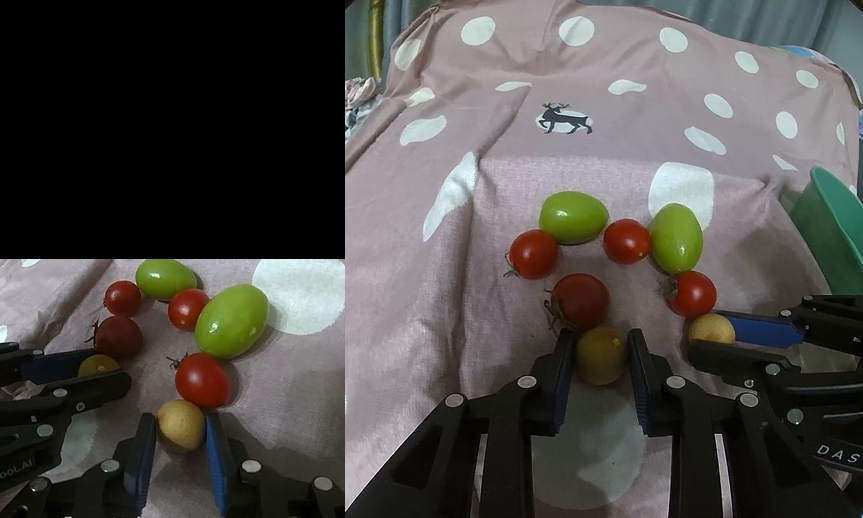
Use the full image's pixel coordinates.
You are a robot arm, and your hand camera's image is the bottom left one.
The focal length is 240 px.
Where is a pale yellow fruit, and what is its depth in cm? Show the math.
Location: (181, 431)
Edges: (178, 399), (185, 452)
Span in pixels = sqrt((185 - 178)^2 + (452 - 399)^2) = 53 px
True span: about 2.6 cm
Distance = focal length * true span / span in pixels = 240 * 2.6 / 53 = 11.8 cm
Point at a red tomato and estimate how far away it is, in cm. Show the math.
Location: (201, 380)
Edges: (174, 381), (230, 381)
Span in pixels = 230 - 174 = 56 px
True span: about 2.9 cm
Distance = focal length * true span / span in pixels = 240 * 2.9 / 56 = 12.4 cm
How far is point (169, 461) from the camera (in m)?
0.122
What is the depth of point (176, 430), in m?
0.107
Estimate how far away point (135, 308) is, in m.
0.178
